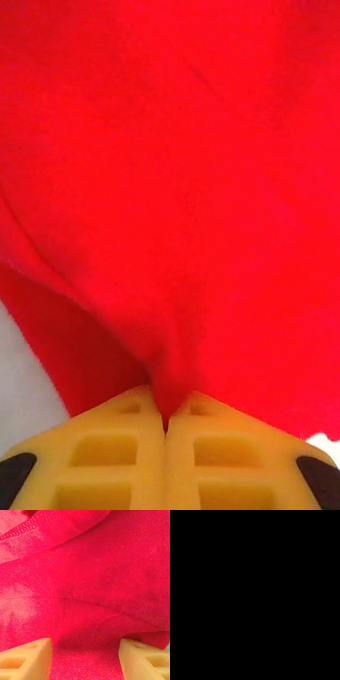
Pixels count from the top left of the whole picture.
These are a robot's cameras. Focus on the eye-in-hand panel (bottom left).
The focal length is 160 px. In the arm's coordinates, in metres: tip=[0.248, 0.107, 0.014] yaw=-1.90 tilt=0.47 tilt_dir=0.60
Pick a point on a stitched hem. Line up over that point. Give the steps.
Stitched hem: at (19, 534)
Where the gripper would land: (88, 644)
Error right in the image ≈ -0.042 m
Error up in the image ≈ 0.067 m
Image right, in the arm's axes = (cos(yaw), sin(yaw)) = (cos(-1.90), sin(-1.90)) = (-0.323, -0.946)
Image up, in the arm's axes = (-sin(yaw), cos(yaw)) = (0.946, -0.323)
Move = error right · image right + error up · image up = -0.042 · (-0.323, -0.946) + 0.067 · (0.946, -0.323) = (0.077, 0.018) m
Target = tip + move = (0.248, 0.107) + (0.077, 0.018) = (0.325, 0.125) m
Distance to move = √(0.077² + 0.018²) = 0.079 m
Lined up to begin with (within 0.02 m)? 0.079 ≥ 0.02, so no
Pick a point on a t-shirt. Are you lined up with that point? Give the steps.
T-shirt: at (98, 569)
Where the gripper would land: (88, 644)
Error right in the image ≈ 0.005 m
Error up in the image ≈ 0.046 m
Image right, in the arm's axes = (cos(yaw), sin(yaw)) = (cos(-1.90), sin(-1.90)) = (-0.323, -0.946)
Image up, in the arm's axes = (-sin(yaw), cos(yaw)) = (0.946, -0.323)
Move = error right · image right + error up · image up = 0.005 · (-0.323, -0.946) + 0.046 · (0.946, -0.323) = (0.042, -0.020) m
Target = tip + move = (0.248, 0.107) + (0.042, -0.020) = (0.290, 0.087) m
Distance to move = √(0.042² + (-0.020)²) = 0.047 m
Lined up (within 0.02 m)? 0.047 ≥ 0.02, so no
